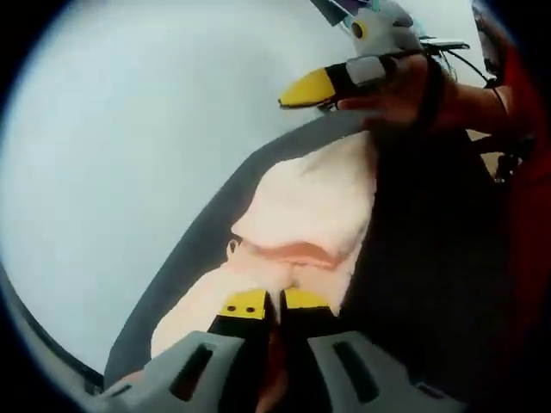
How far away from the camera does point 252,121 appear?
0.795m

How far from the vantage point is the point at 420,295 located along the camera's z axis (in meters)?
0.078

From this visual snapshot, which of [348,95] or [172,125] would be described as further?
[172,125]

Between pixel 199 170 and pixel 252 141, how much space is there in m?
0.295

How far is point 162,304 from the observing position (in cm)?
28.3

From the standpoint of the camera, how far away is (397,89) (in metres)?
0.141

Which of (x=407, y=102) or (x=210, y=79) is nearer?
(x=407, y=102)

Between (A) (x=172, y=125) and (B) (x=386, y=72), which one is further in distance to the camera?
(A) (x=172, y=125)

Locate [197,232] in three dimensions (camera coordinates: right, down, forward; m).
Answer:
(-0.219, 0.070, 0.445)

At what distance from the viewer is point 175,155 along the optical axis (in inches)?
21.63

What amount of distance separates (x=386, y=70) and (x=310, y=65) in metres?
1.581

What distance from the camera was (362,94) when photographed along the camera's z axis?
140 millimetres

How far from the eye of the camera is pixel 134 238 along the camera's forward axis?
435 millimetres

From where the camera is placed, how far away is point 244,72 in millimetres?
764

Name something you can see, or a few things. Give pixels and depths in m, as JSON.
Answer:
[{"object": "plain white wall", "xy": [129, 154], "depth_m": 0.429}]

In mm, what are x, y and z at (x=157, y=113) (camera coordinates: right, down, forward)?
(-453, -341, 491)

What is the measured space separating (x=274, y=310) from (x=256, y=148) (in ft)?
2.569

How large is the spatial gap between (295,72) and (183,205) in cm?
117.9
